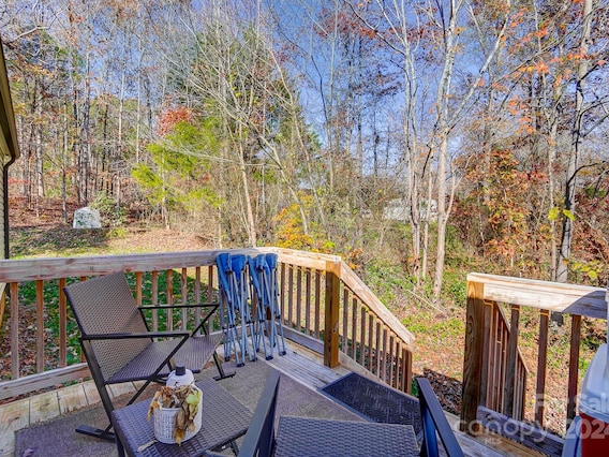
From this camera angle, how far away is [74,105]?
499 inches

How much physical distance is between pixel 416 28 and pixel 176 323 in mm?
6561

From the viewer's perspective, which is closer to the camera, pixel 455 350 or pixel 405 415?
pixel 405 415

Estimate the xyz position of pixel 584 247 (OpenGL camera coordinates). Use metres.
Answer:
(4.88, -0.33, -6.12)

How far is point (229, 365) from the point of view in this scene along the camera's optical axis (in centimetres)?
309

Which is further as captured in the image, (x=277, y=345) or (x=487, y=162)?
(x=487, y=162)

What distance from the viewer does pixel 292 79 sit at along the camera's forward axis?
7.51 meters

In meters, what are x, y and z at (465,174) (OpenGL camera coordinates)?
(3.32, 1.12, -7.20)

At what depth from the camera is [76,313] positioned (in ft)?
6.76

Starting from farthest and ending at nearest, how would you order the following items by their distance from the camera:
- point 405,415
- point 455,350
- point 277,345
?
point 455,350, point 277,345, point 405,415

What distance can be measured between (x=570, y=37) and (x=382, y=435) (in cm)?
658

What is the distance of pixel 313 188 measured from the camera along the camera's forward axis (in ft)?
23.7

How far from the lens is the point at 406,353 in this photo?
3.80 m

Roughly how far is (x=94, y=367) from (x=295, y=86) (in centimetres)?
690

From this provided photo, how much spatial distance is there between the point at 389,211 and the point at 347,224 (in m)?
1.22

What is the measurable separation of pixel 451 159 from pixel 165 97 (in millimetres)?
7885

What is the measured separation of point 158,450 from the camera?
1.37 meters

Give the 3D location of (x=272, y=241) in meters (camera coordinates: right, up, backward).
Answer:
(-0.80, -0.33, -8.73)

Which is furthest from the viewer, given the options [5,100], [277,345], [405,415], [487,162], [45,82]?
[45,82]

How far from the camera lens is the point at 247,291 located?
3302 millimetres

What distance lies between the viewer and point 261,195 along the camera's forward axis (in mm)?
9361

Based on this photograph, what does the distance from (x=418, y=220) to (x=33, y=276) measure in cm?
630

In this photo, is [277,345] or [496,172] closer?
[277,345]
